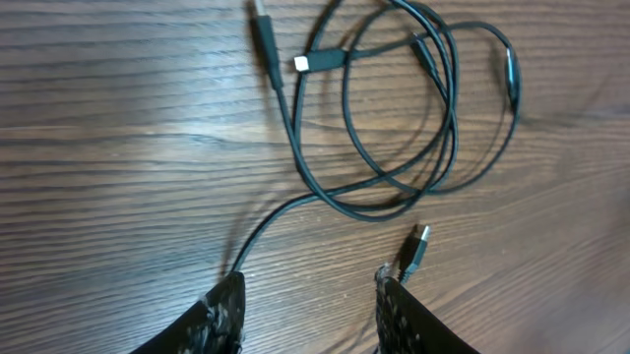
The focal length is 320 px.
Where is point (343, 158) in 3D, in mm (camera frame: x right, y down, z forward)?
(19, -13, 220)

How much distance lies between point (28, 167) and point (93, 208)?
0.032 meters

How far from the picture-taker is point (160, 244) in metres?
0.176

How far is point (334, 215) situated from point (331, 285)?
54 mm

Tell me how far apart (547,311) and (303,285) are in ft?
1.193

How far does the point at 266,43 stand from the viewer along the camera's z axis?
0.577ft

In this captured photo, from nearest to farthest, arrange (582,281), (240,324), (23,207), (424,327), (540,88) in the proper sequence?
1. (424,327)
2. (240,324)
3. (23,207)
4. (540,88)
5. (582,281)

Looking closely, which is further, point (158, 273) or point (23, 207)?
point (158, 273)

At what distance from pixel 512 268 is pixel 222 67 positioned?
35.4 centimetres

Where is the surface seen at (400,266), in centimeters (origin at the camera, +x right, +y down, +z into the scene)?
(7.0, 7.4, 26.5)

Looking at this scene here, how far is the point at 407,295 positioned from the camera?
0.078 m

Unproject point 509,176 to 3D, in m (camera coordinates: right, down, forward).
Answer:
(0.190, -0.001, 0.312)

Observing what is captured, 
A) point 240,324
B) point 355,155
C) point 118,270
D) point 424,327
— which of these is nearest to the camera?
point 424,327

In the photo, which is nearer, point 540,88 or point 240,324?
point 240,324

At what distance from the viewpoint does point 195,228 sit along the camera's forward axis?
0.184 metres

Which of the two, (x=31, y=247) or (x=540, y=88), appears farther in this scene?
(x=540, y=88)

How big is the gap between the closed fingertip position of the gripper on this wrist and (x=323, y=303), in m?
0.153

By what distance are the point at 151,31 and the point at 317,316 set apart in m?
0.209

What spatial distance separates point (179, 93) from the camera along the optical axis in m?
0.167

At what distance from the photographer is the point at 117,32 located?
15.0 centimetres

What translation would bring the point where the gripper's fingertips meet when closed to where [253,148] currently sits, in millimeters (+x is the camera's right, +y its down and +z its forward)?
(-36, -51, 95)

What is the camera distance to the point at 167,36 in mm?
160

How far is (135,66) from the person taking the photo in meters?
0.156

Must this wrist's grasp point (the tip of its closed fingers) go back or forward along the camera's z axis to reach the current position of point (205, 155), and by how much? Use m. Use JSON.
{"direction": "forward", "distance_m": 0.083}

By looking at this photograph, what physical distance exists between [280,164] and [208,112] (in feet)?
0.171

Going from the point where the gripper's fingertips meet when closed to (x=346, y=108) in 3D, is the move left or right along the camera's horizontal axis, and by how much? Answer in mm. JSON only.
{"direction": "right", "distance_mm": 21}

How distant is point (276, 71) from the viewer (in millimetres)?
181
